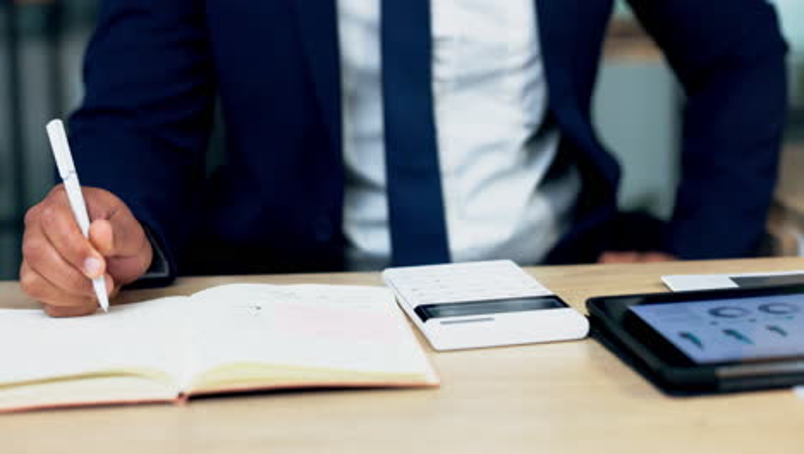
Now find how far the calculator seen at (481, 305) is from the notebook page seen at (304, 329).
A. 5.4cm
B. 12.3cm
C. 8.1cm
D. 18.5cm
Answer: B
What's the z-distance of the white pen seen at (74, 193) from the camera?
A. 43.0cm
B. 91.3cm
C. 132.9cm
D. 62.7cm
Answer: B
Is the calculator less than 200cm away from where the picture was taken?
A. Yes
B. No
Answer: A
